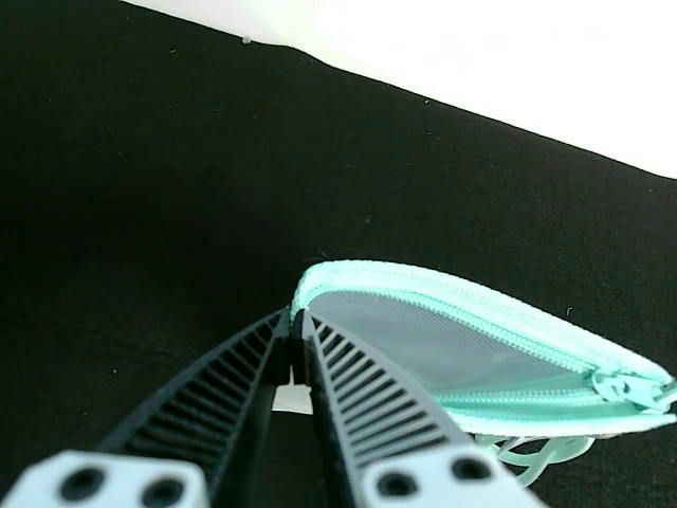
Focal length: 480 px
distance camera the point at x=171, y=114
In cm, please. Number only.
31.9
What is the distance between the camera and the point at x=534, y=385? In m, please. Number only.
0.164
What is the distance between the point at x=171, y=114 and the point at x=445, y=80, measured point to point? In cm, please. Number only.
19.9
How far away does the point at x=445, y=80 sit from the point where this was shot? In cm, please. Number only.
36.1
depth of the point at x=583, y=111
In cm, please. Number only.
37.4
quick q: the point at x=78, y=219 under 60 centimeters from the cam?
yes
